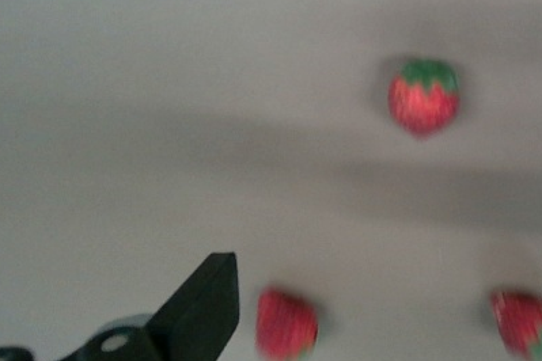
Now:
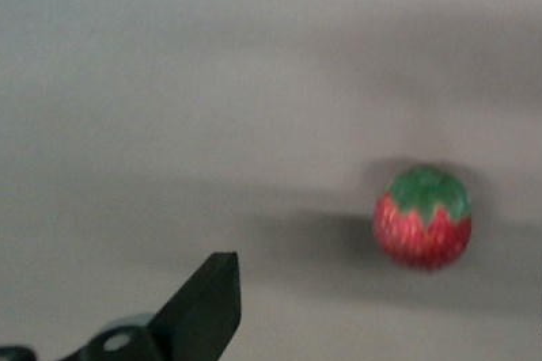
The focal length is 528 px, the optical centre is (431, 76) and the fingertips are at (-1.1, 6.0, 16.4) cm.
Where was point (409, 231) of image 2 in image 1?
[414, 98]
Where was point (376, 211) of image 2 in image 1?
[390, 89]
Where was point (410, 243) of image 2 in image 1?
[415, 108]
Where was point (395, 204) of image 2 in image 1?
[405, 79]
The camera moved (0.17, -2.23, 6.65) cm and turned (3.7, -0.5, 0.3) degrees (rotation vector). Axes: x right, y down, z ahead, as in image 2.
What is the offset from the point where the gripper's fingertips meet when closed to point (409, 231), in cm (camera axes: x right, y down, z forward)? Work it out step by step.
Same point in image 1: (414, 98)
Lens distortion: small
Corrected for the turn = (414, 98) rotated by (-3.7, 0.5, -0.3) degrees = (419, 132)
Parallax in y = 132 - 231 = -99 px
Pixels from centre = 132 - 76 = 56 px
Depth = (focal length * move down - pixels from centre * move ahead) / parallax = (528 * (-2.23) - 56 * 6.65) / (-99) = (-1177.44 - 372.4) / (-99) = -1549.84 / (-99) = 15.7 cm
Right of the camera = (x - centre x) * depth / focal length = (409 - 431) * 15.7 / 528 = -0.7 cm
Down from the camera = (y - centre y) * depth / focal length = (231 - 76) * 15.7 / 528 = 4.6 cm
Offset = (right, down, depth) - fingertips = (-0.7, 4.6, 15.7) - (-1.1, 6.0, 16.4) = (0.4, -1.4, -0.7) cm
Between the fingers? maybe
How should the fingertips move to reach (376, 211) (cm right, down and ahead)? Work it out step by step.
Same point in image 1: (390, 89)
Lens distortion: small
Corrected for the turn = (390, 89) rotated by (-3.7, 0.5, -0.3) degrees = (395, 123)
Parallax in y = 123 - 211 = -88 px
Pixels from centre = 123 - 76 = 47 px
Depth = (focal length * move down - pixels from centre * move ahead) / parallax = (528 * (-2.23) - 47 * 6.65) / (-88) = (-1177.44 - 312.55) / (-88) = -1489.99 / (-88) = 16.9 cm
Right of the camera = (x - centre x) * depth / focal length = (376 - 431) * 16.9 / 528 = -1.8 cm
Down from the camera = (y - centre y) * depth / focal length = (211 - 76) * 16.9 / 528 = 4.3 cm
Offset = (right, down, depth) - fingertips = (-1.8, 4.3, 16.9) - (-1.1, 6.0, 16.4) = (-0.7, -1.7, 0.5) cm
Between the fingers? maybe
